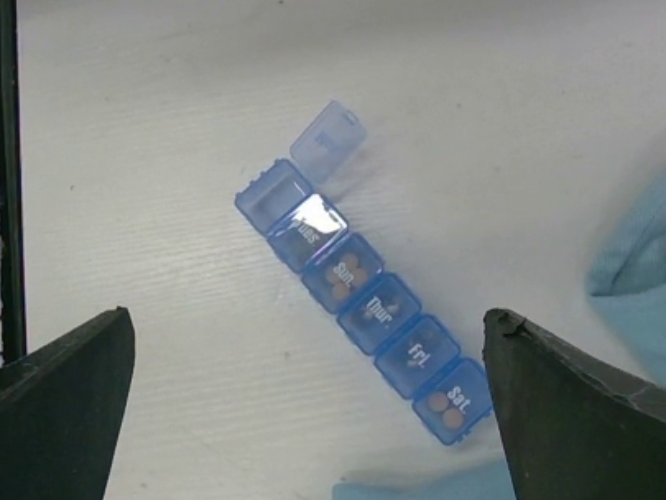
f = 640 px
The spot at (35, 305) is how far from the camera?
36.9 cm
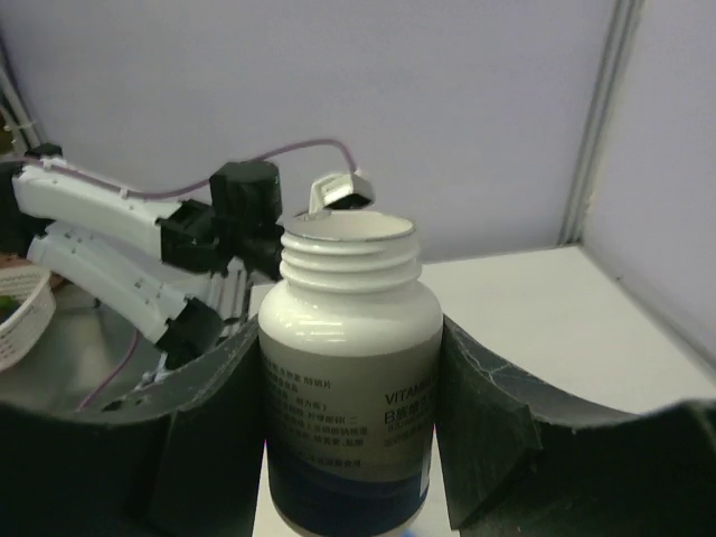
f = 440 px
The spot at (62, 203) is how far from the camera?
47.7 cm
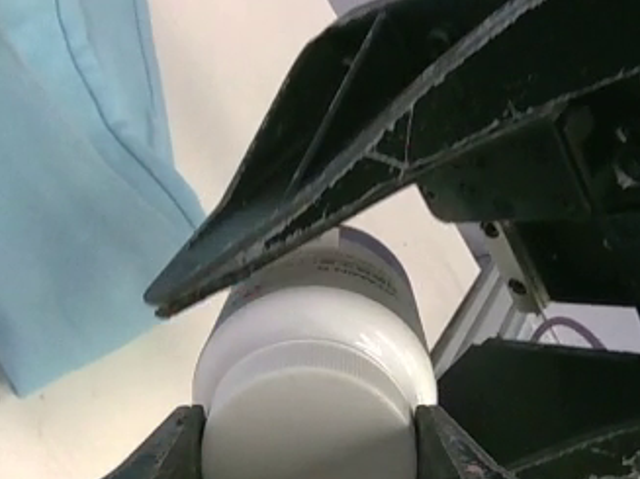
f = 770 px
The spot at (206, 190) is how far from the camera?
47.1 cm
